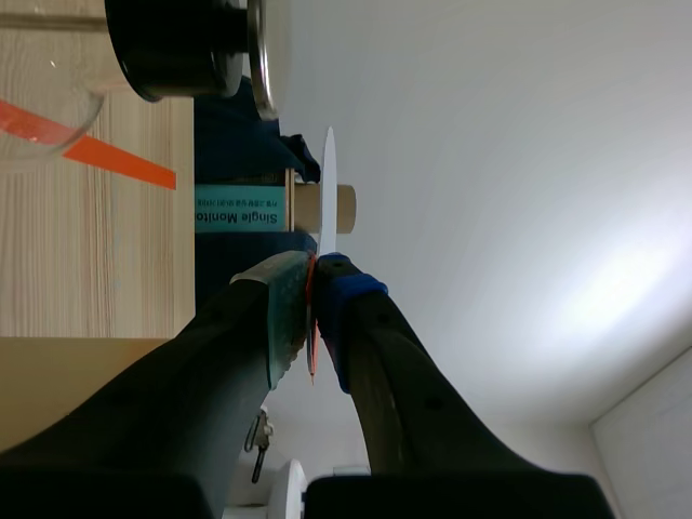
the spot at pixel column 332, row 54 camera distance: 0.863m
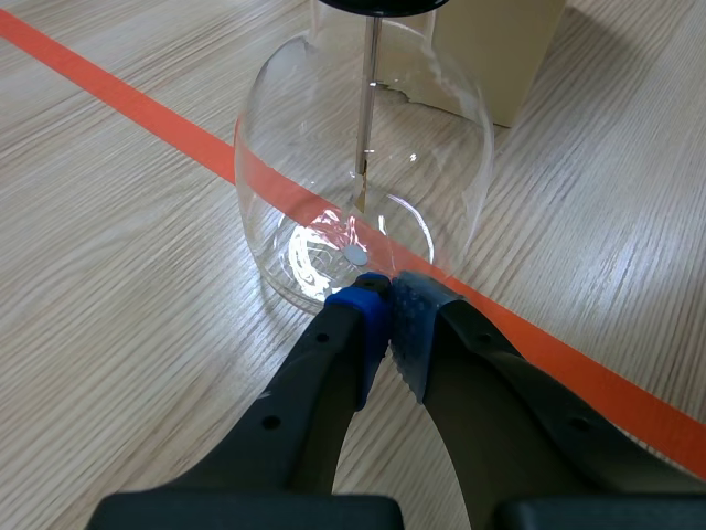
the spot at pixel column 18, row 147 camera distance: 0.237m
